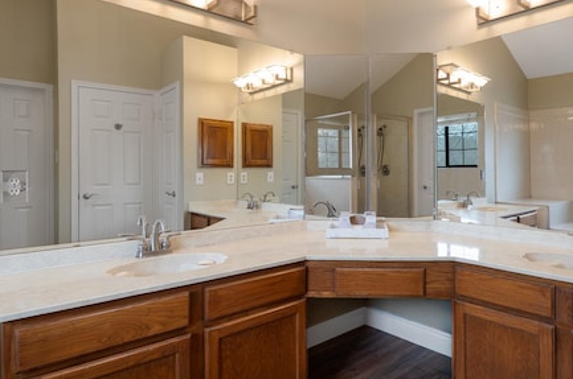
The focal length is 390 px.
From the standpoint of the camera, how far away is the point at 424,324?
2.65 metres

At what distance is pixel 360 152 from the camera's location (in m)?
2.67

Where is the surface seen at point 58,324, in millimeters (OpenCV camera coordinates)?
(-723, 433, 1383)

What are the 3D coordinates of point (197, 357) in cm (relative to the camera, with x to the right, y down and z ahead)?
(-35, 68, 166)

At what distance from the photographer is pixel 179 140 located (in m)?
2.19

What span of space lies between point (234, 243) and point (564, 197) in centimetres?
183

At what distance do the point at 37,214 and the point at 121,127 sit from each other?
0.52 metres

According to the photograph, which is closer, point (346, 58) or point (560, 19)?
point (560, 19)

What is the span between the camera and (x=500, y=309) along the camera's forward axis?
167cm

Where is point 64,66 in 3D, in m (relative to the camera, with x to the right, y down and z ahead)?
(-1.00, -0.57, 1.89)

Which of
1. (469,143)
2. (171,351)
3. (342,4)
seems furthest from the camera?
(342,4)

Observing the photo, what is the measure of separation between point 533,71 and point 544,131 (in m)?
0.34

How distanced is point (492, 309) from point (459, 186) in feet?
2.97

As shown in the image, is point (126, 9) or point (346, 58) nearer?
point (126, 9)

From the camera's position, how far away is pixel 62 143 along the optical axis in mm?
1878

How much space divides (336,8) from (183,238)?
2025 mm

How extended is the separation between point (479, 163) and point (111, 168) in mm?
2054

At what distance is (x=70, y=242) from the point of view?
6.29 feet

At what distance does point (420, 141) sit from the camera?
2518 millimetres

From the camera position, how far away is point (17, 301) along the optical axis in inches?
56.0

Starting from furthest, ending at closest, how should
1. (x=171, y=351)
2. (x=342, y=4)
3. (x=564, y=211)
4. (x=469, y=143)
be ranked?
(x=342, y=4), (x=469, y=143), (x=564, y=211), (x=171, y=351)

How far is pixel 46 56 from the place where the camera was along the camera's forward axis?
186cm
